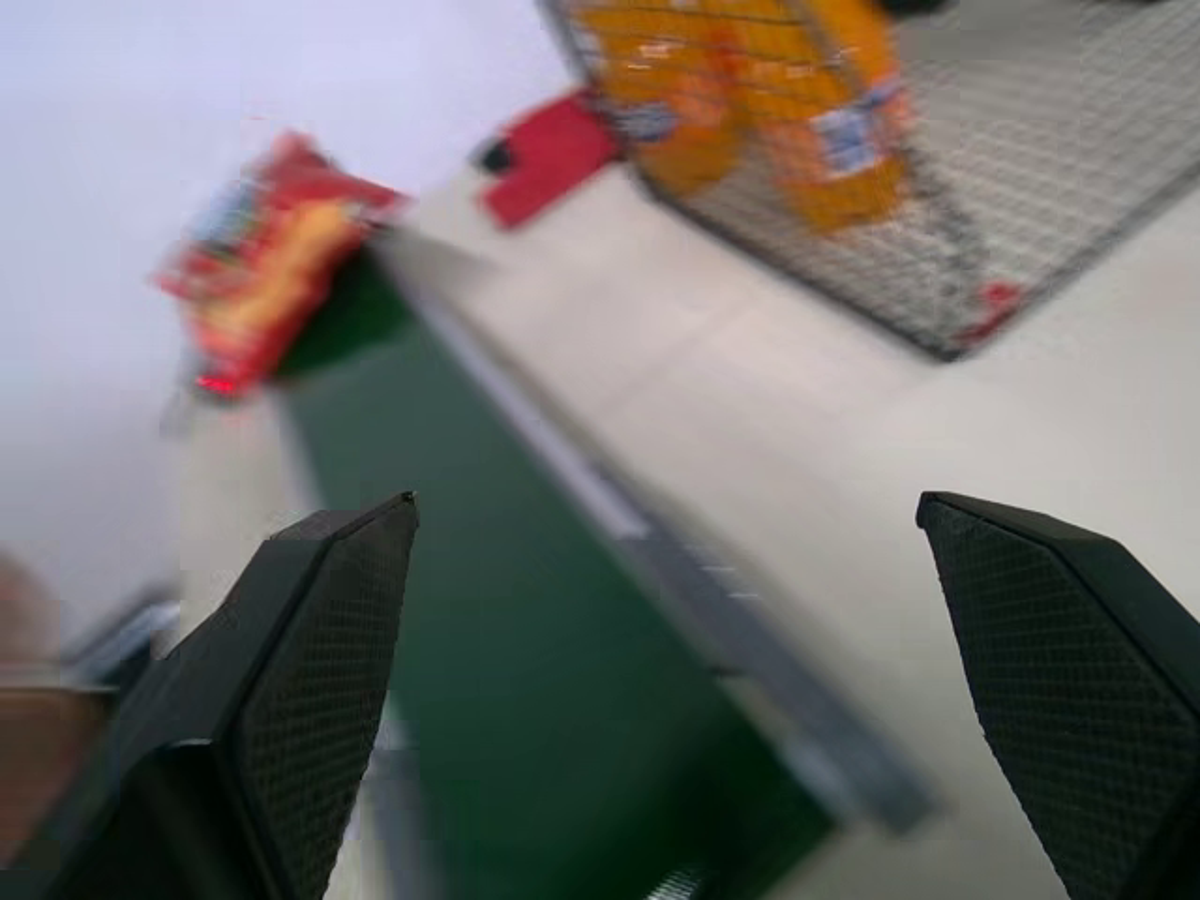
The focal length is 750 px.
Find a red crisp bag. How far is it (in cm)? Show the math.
Position in the image: (252, 272)
Edges: (197, 344), (332, 167)
Size in the image = √((332 − 197)² + (344 − 167)²) = 223 px
Physical size ≈ 14.0 cm
Distance = focal length × physical size ÷ size in the image = 750 × 14.0 ÷ 223 = 47.1 cm
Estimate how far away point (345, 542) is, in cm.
7.9
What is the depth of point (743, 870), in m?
0.14
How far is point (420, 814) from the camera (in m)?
0.17
